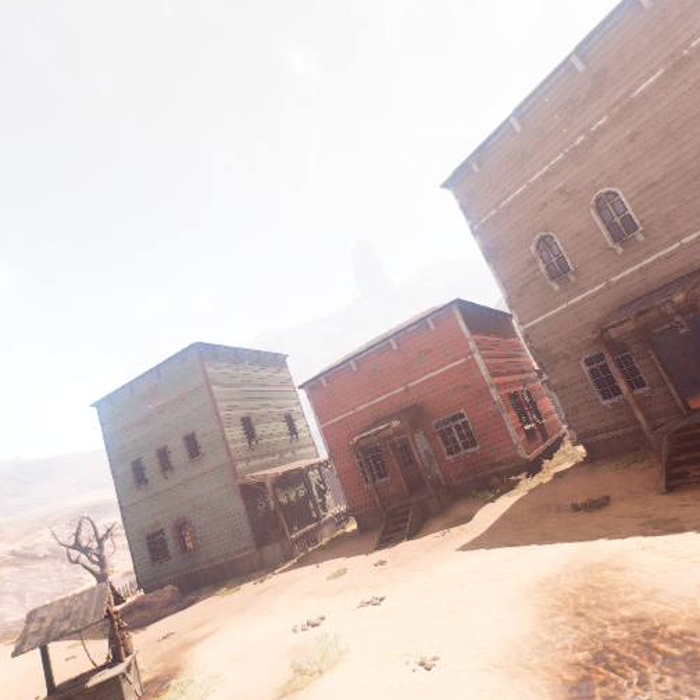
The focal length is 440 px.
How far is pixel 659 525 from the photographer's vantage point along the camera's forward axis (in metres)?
7.69

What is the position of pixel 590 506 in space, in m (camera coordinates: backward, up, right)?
(-10.17, -3.57, 5.44)

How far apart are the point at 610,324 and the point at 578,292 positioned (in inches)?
118

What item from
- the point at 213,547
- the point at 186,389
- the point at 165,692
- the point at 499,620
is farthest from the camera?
the point at 186,389

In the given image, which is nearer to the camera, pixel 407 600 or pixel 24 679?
pixel 407 600

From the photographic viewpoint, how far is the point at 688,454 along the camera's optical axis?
9.74 meters

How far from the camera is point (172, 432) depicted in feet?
72.6

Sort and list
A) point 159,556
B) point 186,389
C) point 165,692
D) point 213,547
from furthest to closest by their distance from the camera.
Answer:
point 159,556, point 186,389, point 213,547, point 165,692

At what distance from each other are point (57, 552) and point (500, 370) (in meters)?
46.8

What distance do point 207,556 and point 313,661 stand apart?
15.6 meters

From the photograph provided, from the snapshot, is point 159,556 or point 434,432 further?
point 159,556

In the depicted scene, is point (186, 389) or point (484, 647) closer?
point (484, 647)

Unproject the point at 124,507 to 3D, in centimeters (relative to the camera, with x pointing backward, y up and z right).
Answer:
(-2312, -849, -1213)

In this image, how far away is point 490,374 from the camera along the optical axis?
1659cm

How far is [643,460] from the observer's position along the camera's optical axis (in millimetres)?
11646

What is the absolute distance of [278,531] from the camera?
66.6 feet

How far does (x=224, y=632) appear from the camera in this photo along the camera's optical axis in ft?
36.1

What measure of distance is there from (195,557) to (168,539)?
1.87m

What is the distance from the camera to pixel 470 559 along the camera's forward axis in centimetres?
970

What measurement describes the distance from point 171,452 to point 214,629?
39.4ft

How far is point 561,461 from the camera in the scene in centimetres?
1611

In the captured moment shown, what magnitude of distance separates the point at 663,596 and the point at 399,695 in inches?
134

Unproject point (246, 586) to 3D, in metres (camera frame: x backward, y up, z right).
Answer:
(-16.73, -9.17, -4.02)
